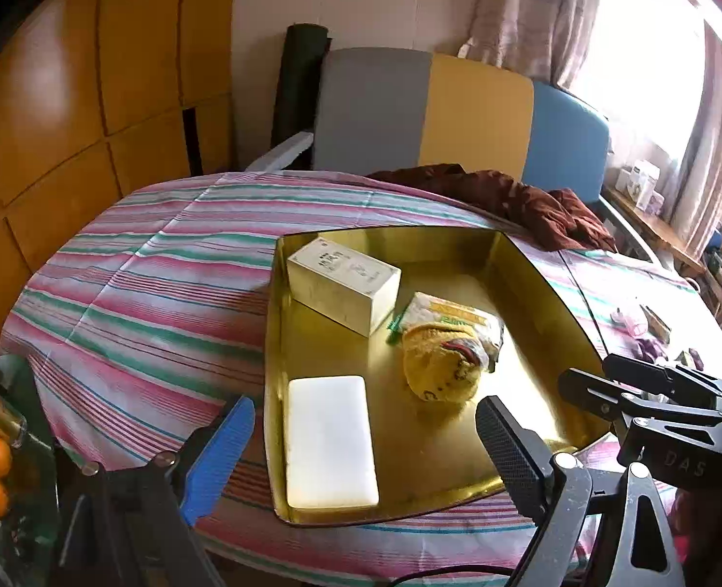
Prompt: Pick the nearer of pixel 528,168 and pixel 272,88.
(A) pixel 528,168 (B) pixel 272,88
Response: (A)

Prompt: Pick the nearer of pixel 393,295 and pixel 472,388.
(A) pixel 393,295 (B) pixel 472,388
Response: (B)

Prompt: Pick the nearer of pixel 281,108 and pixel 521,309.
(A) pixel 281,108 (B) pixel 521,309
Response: (B)

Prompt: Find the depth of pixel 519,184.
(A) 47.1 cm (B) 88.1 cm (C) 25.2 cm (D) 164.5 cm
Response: (A)

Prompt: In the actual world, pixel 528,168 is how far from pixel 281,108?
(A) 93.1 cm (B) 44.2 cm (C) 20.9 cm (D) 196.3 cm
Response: (A)

